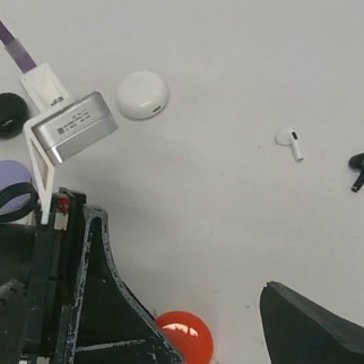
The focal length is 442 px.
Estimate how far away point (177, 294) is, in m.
0.342
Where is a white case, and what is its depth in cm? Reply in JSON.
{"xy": [142, 94], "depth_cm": 40.6}
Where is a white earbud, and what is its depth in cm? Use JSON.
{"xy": [290, 141], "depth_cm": 37.1}
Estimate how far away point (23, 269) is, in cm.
22.4
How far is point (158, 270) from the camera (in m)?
0.353
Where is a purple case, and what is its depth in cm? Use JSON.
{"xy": [0, 178], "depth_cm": 39.7}
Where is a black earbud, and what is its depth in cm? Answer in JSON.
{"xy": [361, 169], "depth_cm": 35.0}
